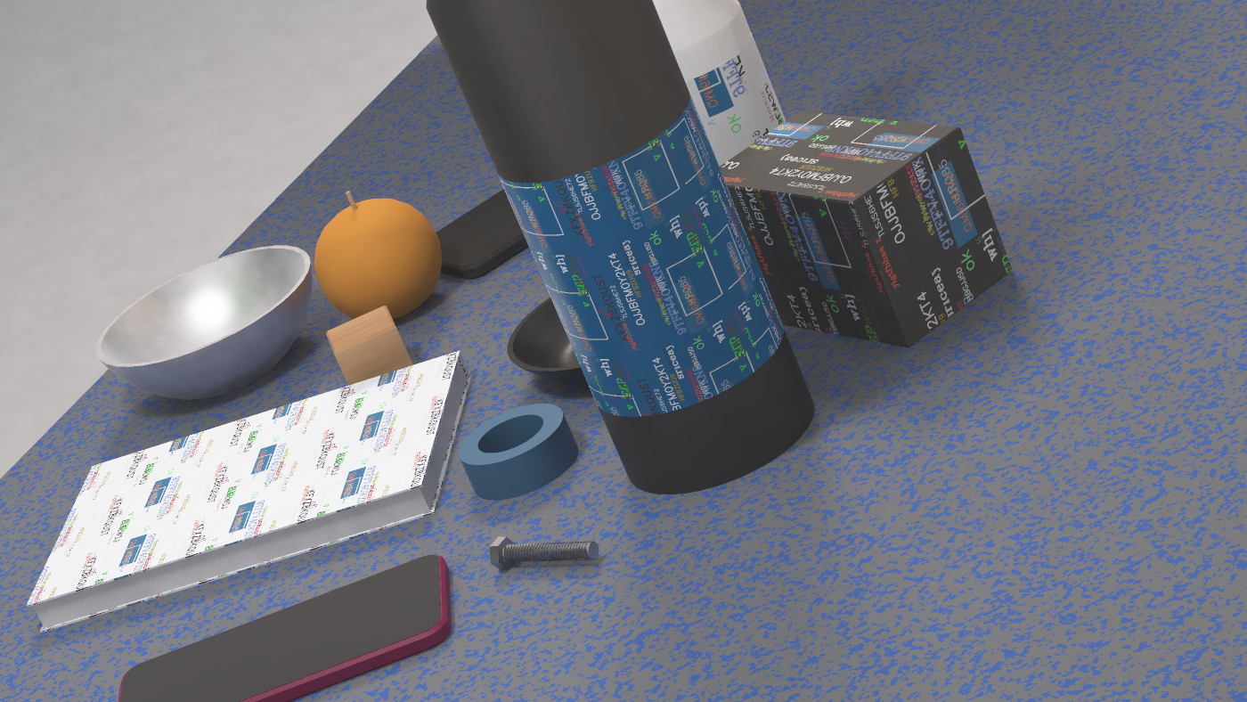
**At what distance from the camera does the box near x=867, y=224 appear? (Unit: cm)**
147 centimetres

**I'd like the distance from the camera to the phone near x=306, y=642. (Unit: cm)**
144 centimetres

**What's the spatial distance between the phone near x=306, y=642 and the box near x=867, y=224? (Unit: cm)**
30 centimetres

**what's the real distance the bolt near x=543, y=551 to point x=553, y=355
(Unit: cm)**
20 centimetres

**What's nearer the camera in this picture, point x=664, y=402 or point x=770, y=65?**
point x=664, y=402

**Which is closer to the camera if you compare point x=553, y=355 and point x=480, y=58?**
point x=480, y=58

